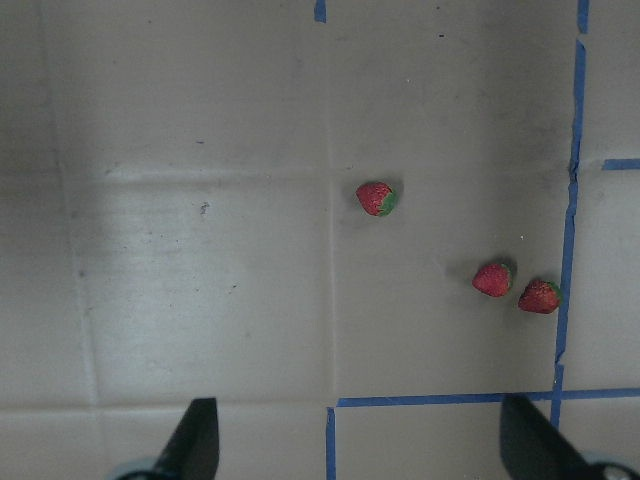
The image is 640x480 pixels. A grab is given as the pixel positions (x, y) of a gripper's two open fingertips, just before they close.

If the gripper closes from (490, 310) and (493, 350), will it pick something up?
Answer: No

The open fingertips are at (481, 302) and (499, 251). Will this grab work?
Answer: Yes

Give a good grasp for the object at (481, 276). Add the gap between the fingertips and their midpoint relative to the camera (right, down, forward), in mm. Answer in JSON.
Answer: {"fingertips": [[473, 299], [509, 255]], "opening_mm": 56, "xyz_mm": [169, 36, 461]}

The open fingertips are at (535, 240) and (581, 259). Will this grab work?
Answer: No

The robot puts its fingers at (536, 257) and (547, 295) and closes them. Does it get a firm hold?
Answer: No

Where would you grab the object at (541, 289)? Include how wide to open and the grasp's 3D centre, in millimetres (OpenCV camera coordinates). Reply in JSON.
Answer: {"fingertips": [[519, 319], [555, 271]], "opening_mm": 59, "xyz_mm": [216, 54, 464]}

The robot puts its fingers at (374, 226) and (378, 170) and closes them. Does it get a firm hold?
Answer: Yes

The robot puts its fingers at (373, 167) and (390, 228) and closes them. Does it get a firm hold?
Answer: Yes

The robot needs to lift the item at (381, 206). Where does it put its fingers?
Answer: [[359, 219], [395, 176]]

